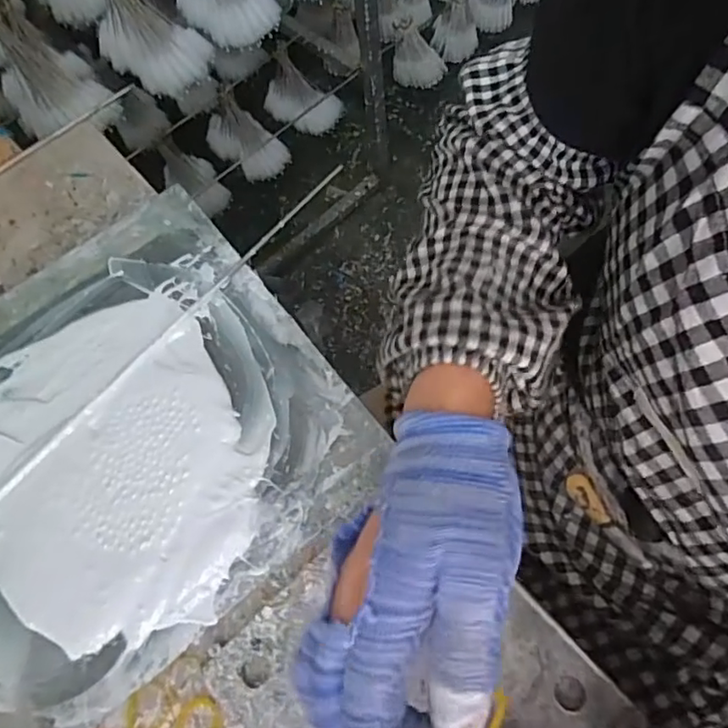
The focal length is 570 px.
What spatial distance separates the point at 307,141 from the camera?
1283 mm

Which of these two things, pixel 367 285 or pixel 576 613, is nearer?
pixel 576 613

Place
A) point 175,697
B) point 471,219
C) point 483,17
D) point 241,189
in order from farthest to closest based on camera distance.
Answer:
point 241,189 → point 483,17 → point 175,697 → point 471,219

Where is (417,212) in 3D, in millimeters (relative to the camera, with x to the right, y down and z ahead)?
(127, -364, 1312)

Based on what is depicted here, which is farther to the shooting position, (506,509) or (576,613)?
(576,613)

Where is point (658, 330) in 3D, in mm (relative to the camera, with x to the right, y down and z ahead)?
(135, -17, 261)

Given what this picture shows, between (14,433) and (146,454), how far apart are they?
4.37 inches

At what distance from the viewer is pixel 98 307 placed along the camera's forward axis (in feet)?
1.659

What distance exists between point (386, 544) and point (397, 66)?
110.4 centimetres

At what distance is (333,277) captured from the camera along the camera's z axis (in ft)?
4.180

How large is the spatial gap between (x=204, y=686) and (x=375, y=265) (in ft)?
3.228

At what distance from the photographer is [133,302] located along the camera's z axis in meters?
0.505

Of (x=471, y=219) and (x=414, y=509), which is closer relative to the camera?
(x=414, y=509)

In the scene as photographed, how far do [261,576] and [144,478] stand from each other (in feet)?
0.380

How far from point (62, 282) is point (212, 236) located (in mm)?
141

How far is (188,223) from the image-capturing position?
1.739 ft

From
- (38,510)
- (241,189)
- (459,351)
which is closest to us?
(459,351)

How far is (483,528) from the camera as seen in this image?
0.229 metres

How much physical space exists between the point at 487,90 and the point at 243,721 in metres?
0.421

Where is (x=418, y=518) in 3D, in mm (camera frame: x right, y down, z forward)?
(21, 58, 233)

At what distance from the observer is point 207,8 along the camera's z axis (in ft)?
2.575

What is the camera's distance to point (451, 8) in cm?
110.4

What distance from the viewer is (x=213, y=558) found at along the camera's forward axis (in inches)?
16.72
